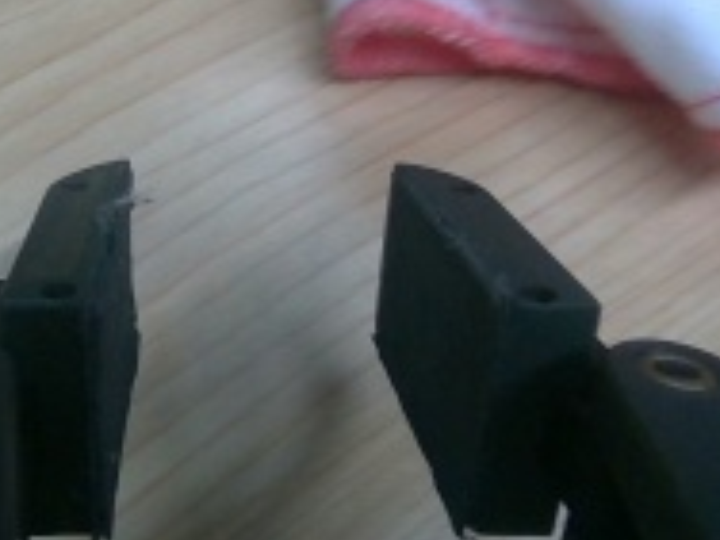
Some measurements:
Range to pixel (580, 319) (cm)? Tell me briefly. Roughly 7.7 centimeters.
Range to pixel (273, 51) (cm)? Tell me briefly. Roughly 14.1 centimeters.
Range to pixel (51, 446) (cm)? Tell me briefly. Roughly 7.3 centimeters.
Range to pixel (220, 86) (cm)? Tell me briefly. Roughly 13.6 centimeters.
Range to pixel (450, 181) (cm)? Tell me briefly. Roughly 9.8 centimeters.
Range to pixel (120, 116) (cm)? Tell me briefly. Roughly 12.9 centimeters.
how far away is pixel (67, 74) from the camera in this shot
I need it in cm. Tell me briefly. Approximately 13.0 centimeters.
